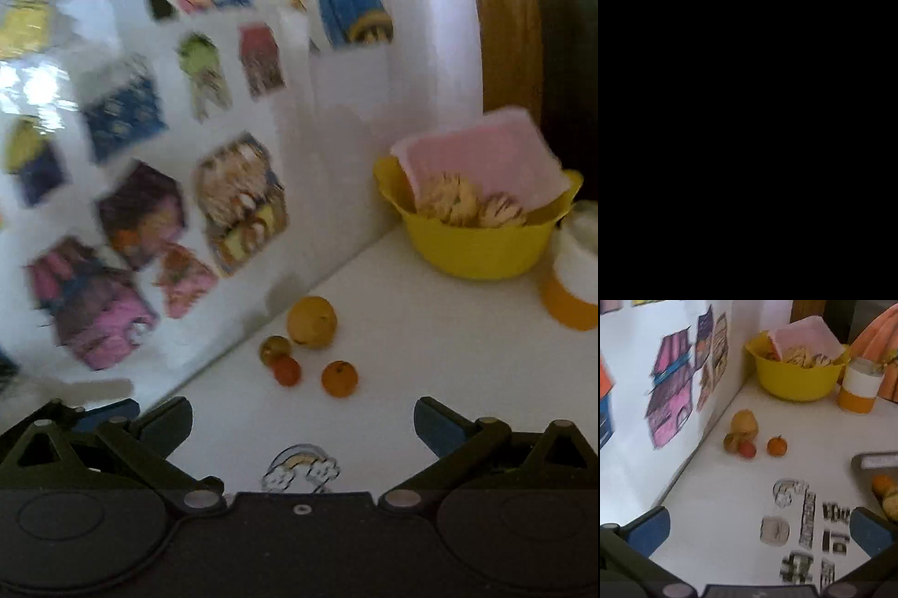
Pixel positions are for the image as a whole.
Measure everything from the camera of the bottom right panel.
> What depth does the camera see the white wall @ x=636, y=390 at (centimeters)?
It's roughly 20.7 centimeters from the lens.
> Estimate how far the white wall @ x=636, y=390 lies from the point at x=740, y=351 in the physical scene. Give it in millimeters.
Just about 348 millimeters.
